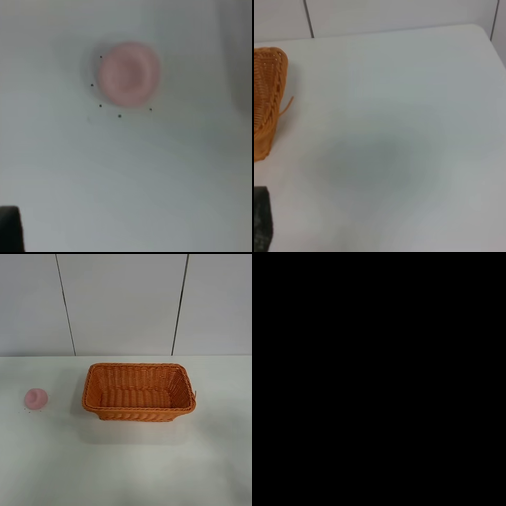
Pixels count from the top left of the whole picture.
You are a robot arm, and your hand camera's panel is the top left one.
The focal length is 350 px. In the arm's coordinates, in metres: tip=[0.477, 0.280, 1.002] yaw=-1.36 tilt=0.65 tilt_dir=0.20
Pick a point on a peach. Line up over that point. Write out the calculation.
Peach: pixel (129, 74)
Going straight down, the gripper lands at: (135, 219)
Offset right in the image: about -0.010 m
Offset up in the image: about 0.155 m
Image right, in the arm's axes = (cos(yaw), sin(yaw)) = (cos(-1.36), sin(-1.36)) = (0.209, -0.978)
Image up, in the arm's axes = (-sin(yaw), cos(yaw)) = (0.978, 0.209)
Move = offset right * image right + offset up * image up = -0.010 * (0.209, -0.978) + 0.155 * (0.978, 0.209) = (0.149, 0.042) m
Goal = tip + move = (0.477, 0.280) + (0.149, 0.042) = (0.626, 0.322) m
Distance to move = sqrt(0.149^2 + 0.042^2) = 0.155 m
Lined up before the move (within 0.02 m)? 0.155 >= 0.02, so no
